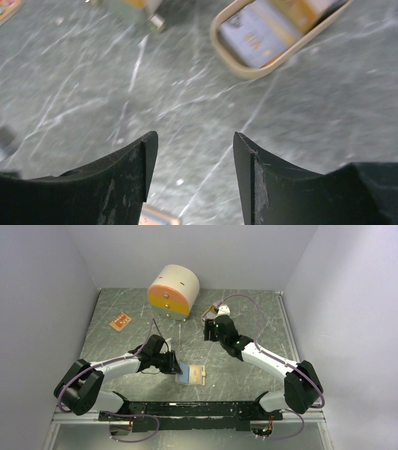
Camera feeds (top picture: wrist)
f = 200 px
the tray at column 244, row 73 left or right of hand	Right
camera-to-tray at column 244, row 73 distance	26.7 centimeters
